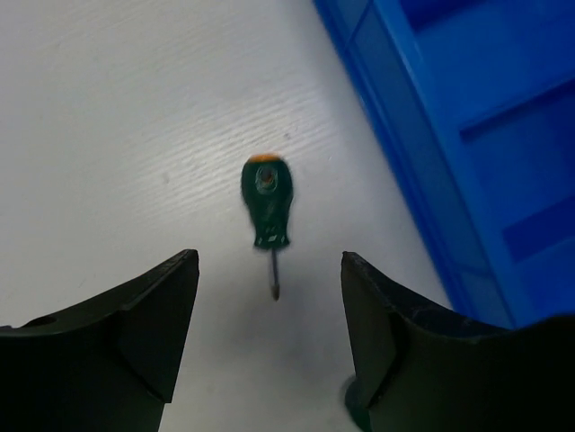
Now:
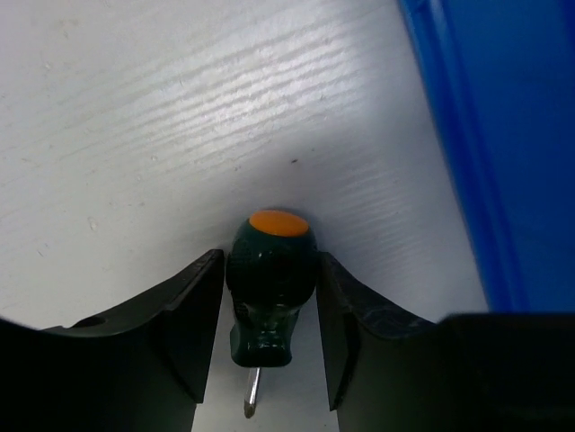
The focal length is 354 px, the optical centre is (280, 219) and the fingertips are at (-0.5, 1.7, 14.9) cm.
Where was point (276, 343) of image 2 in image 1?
[278, 234]
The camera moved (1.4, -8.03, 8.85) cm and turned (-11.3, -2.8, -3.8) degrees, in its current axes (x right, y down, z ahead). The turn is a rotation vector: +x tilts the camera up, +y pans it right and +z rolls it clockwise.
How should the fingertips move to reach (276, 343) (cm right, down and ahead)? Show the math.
In image 1: (278, 234)
Lens distortion: small
With the camera's turn undone = (278, 234) rotated by (11.3, 2.8, 3.8) degrees = (297, 164)
Parallax in y = 164 − 343 = -179 px
Pixels from centre = 164 − 219 = -55 px
Depth = (focal length × move down − pixels from centre × move ahead) / parallax = (354 × (-8.03) − (-55) × 8.85) / (-179) = (-2842.62 − (-486.75)) / (-179) = -2355.87 / (-179) = 13.2 cm
Right of the camera = (x − centre x) × depth / focal length = (276 − 280) × 13.2 / 354 = -0.1 cm
Down from the camera = (y − centre y) × depth / focal length = (343 − 219) × 13.2 / 354 = 4.6 cm
Offset = (right, down, depth) − fingertips = (-0.1, 4.6, 13.2) − (-0.5, 1.7, 14.9) = (0.4, 2.9, -1.7) cm
Is that point where the fingertips would close? maybe
